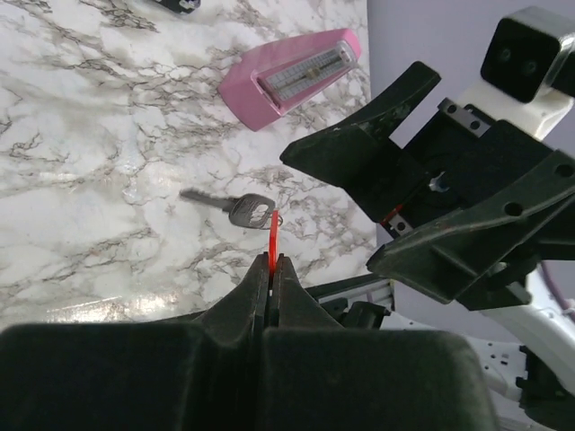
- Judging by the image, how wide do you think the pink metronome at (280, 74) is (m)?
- 0.101 m.
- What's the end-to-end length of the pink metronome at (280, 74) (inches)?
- 8.0 in.
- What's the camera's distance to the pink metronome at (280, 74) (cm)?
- 48.3 cm.
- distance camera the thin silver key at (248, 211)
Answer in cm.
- 54.8 cm.
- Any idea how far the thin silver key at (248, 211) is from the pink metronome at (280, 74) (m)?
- 0.205 m.
